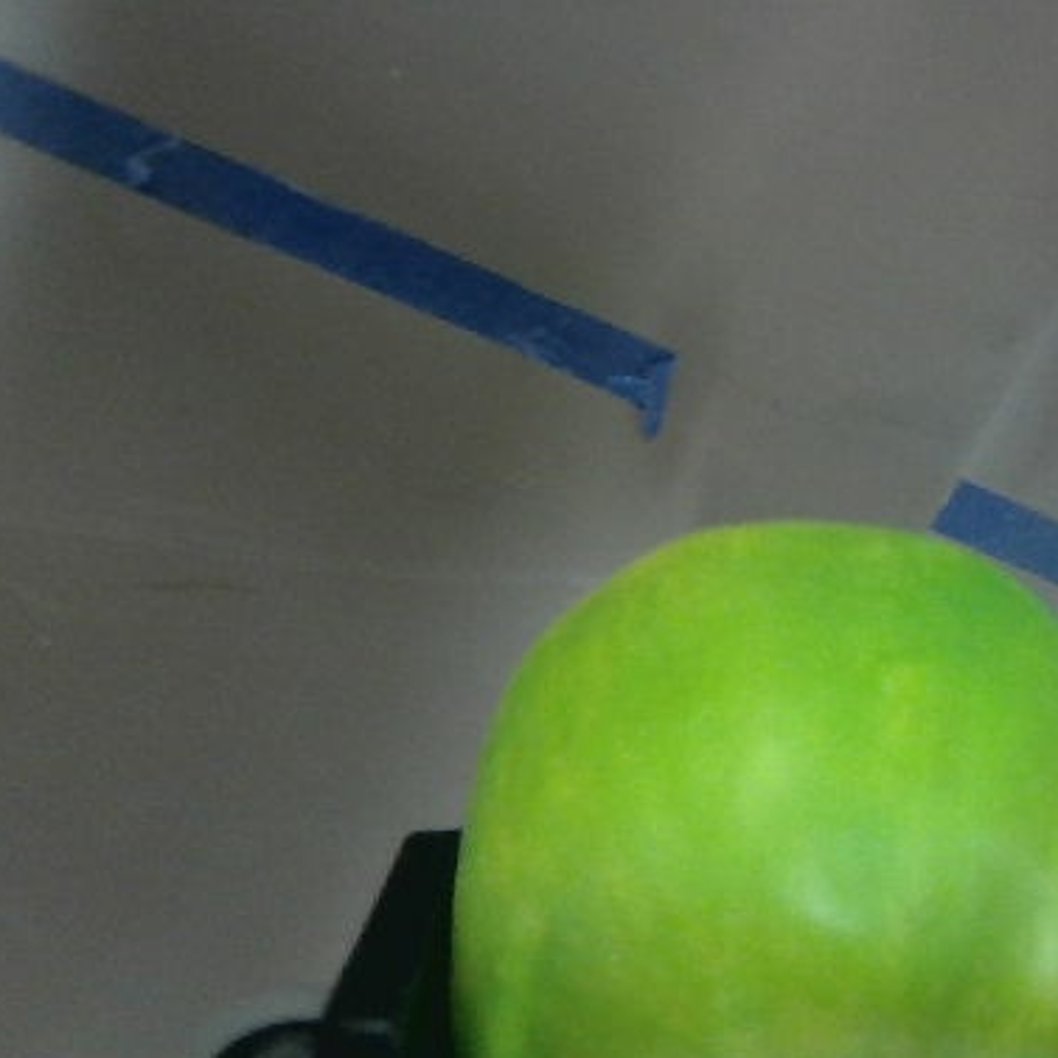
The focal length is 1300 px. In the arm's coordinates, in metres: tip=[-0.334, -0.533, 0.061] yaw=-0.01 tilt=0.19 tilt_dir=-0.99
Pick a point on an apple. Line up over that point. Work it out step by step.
Apple: pixel (818, 806)
Where the gripper would land: (745, 648)
Error right in the picture ~ -0.004 m
Error up in the picture ~ 0.025 m, after correcting for the viewing angle (in raw pixels, the point is below the landing spot)
Picture right, in the arm's axes = (cos(yaw), sin(yaw)) = (cos(-0.01), sin(-0.01)) = (1.000, -0.010)
Picture up, in the arm's axes = (-sin(yaw), cos(yaw)) = (0.010, 1.000)
Move = error right * picture right + error up * picture up = -0.004 * (1.000, -0.010) + 0.025 * (0.010, 1.000) = (-0.004, 0.025) m
Target = tip + move = (-0.334, -0.533) + (-0.004, 0.025) = (-0.338, -0.508) m
Distance to move = sqrt((-0.004)**2 + 0.025**2) = 0.025 m
Lined up before moving (within 0.02 m)? 0.025 >= 0.02, so no
